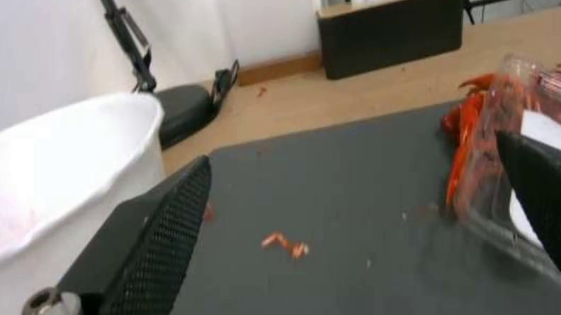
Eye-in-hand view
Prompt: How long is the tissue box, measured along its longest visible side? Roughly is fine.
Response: 23cm.

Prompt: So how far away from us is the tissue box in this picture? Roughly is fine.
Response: 54cm.

